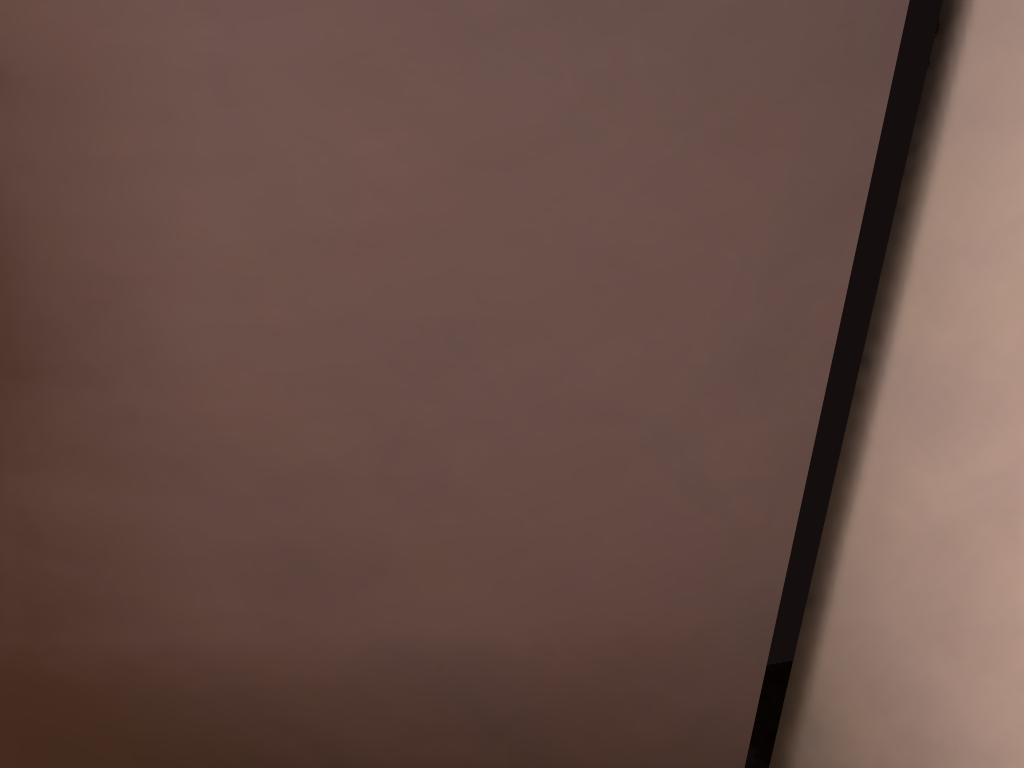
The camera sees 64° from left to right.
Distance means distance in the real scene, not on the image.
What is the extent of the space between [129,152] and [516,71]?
1.748ft

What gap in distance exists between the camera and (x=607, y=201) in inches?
50.32

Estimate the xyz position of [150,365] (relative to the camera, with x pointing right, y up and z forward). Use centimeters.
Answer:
(-50.3, 2.6, 113.7)

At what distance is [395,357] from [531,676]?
68.9cm

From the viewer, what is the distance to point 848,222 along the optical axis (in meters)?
1.437

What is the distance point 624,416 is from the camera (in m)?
1.416

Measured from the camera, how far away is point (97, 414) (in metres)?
1.135

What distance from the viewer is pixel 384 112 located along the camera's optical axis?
113.0 centimetres

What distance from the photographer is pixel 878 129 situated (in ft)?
4.579

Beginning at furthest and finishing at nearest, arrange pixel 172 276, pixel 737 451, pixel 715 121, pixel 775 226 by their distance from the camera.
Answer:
pixel 737 451, pixel 775 226, pixel 715 121, pixel 172 276

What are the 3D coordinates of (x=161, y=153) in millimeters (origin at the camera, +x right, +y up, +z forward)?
(-454, 298, 1058)

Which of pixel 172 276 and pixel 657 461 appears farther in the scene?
pixel 657 461

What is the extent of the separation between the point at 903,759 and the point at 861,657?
0.200m

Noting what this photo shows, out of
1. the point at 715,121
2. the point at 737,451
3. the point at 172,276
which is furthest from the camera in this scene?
the point at 737,451

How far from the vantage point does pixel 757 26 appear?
4.152 ft

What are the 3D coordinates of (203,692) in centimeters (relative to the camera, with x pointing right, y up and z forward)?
(-50.0, -50.0, 132.5)

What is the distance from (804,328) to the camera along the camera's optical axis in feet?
4.855

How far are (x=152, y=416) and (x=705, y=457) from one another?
0.934 metres

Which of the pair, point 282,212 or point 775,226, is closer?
point 282,212

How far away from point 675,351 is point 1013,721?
33.39 inches

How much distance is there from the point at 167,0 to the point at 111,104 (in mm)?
146

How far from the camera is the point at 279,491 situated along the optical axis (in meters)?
1.257
